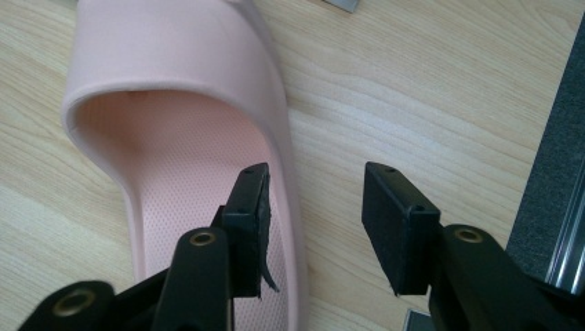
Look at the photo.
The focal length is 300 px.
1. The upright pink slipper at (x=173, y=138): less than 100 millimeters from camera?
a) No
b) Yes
a)
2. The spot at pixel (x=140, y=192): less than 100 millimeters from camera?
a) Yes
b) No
b)
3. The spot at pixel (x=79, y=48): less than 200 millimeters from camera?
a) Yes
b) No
a)
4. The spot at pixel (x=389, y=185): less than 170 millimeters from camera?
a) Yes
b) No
a)
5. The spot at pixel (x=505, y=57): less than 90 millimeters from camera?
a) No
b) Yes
a)
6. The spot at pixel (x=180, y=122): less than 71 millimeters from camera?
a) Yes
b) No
b)
